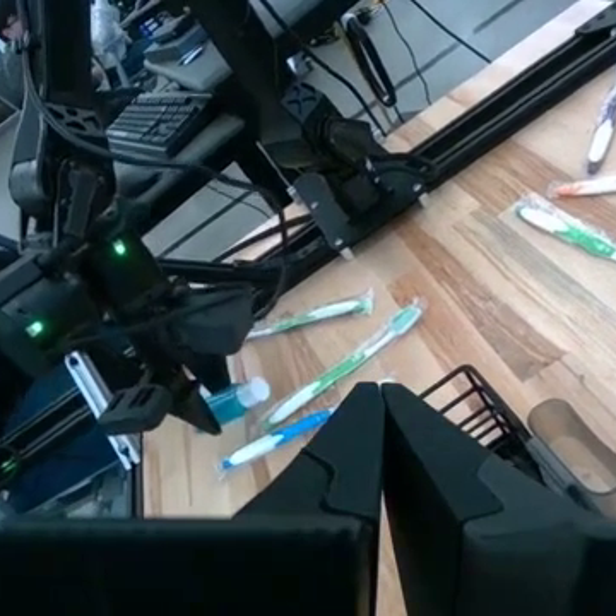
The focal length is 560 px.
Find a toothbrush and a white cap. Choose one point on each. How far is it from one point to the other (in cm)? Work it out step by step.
Toothbrush: at (408, 315), depth ≈ 52.4 cm
White cap: at (252, 392), depth ≈ 54.6 cm
Offset in the image plane ≈ 16.7 cm
Depth offset = 54.6 - 52.4 = 2.2 cm
Total distance = √(offset in the image plane² + depth offset²) = √(16.7² + 2.2²) = 16.8 cm
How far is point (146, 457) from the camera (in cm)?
59.8
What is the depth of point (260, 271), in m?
0.646
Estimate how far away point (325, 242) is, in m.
0.651
